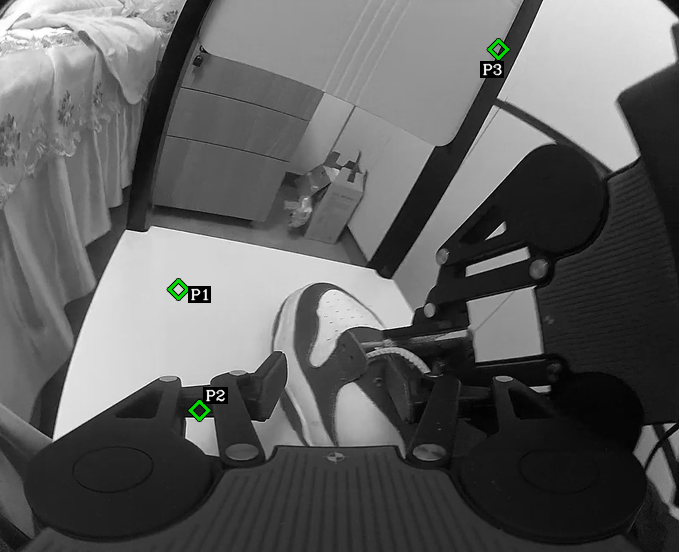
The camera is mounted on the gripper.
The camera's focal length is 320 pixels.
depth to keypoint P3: 26.2 cm.
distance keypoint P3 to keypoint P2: 43.3 cm.
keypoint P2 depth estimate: 8.6 cm.
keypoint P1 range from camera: 25.6 cm.
